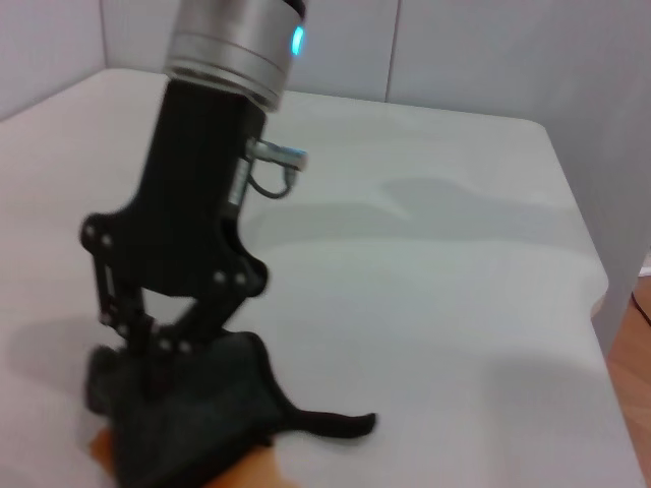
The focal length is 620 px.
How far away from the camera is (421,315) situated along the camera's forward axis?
1.394 ft

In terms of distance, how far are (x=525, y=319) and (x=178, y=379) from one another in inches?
9.70

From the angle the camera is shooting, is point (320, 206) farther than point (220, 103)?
Yes

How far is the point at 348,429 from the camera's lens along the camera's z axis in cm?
32.7

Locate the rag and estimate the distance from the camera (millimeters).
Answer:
(199, 423), 297 millimeters

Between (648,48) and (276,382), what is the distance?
65.6 centimetres

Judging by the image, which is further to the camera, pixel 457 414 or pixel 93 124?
pixel 93 124

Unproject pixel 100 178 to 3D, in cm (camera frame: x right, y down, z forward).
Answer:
(-19.8, -6.2, 56.4)

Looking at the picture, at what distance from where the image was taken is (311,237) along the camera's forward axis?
50.6cm

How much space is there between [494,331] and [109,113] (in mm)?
504

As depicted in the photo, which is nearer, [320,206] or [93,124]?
[320,206]

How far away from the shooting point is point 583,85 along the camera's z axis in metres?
0.778

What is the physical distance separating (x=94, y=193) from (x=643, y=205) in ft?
2.285

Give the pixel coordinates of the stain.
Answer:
[254, 474]

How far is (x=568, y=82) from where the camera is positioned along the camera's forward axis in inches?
30.71

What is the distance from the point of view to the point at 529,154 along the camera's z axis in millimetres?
708

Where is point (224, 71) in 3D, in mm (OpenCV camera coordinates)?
(-40, -75, 266)

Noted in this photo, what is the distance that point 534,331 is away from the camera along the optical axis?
419 mm

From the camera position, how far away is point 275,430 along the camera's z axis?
0.321 metres
